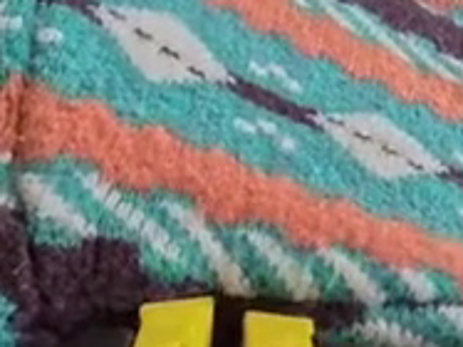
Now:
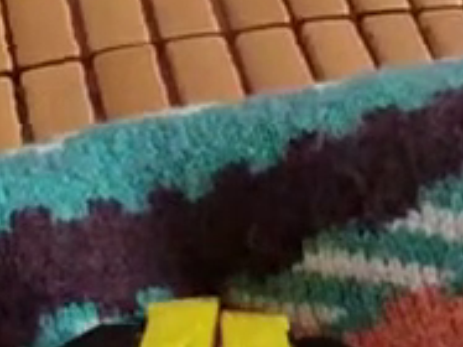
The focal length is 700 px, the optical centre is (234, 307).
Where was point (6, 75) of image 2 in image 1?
hidden
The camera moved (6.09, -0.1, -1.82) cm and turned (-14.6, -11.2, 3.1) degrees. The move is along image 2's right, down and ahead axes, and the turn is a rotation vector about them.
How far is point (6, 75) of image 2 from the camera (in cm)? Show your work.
Match in image 1: hidden, so can't triangulate
Depth ≈ 23.6 cm
